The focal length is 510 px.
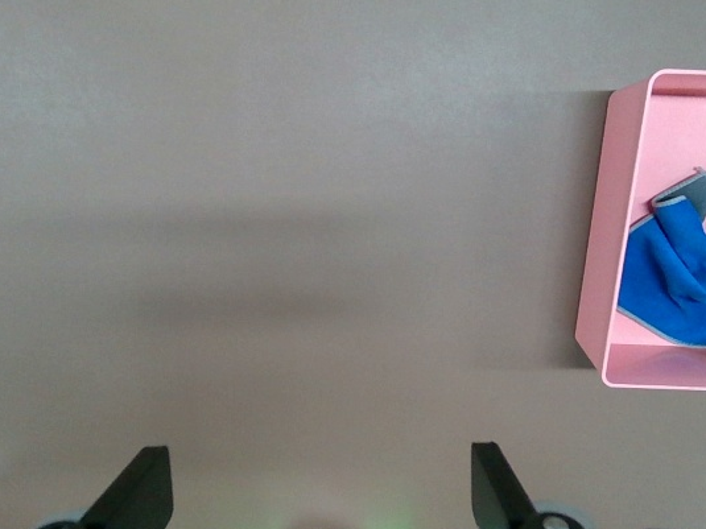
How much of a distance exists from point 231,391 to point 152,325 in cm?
13.3

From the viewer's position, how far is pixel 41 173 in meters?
0.610

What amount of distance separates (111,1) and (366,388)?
1.779 feet

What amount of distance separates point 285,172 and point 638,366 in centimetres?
46.7

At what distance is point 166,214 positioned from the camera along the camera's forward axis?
0.617m

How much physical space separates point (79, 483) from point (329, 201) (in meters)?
0.536

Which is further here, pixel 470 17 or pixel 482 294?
pixel 482 294

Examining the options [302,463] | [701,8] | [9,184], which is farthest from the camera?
[302,463]

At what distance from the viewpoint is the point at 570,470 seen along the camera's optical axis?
0.683 meters

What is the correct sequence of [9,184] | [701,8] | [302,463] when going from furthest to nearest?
[302,463], [9,184], [701,8]

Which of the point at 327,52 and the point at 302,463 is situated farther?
the point at 302,463

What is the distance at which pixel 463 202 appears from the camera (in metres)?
0.600

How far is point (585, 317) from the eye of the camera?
60.4 centimetres

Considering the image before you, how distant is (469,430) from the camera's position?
0.673 metres

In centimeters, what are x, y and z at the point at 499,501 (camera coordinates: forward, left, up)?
(11.7, -3.4, -5.5)

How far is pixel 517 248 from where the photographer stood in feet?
2.006

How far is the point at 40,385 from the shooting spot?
0.680 m

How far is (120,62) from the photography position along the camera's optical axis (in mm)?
576

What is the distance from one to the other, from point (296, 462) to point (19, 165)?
51.2 centimetres

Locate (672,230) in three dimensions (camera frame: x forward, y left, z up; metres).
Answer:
(0.572, -0.363, 0.039)

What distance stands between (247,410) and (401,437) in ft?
0.684

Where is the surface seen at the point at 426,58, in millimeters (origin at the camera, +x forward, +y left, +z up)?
(563, -82, 228)

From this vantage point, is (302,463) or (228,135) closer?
(228,135)
